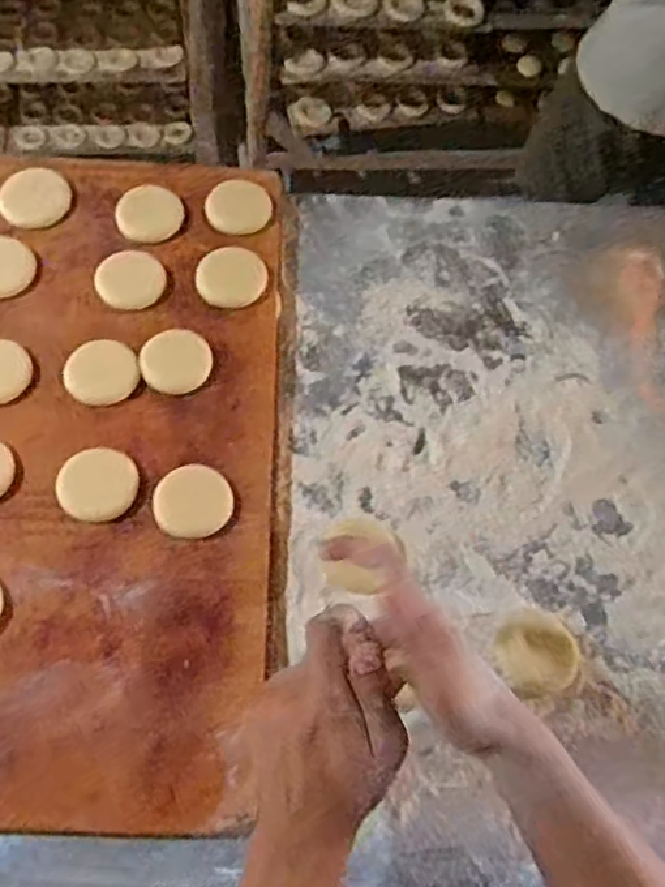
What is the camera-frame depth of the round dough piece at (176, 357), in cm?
66.9
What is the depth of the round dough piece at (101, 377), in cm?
66.0
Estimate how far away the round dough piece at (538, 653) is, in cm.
59.5
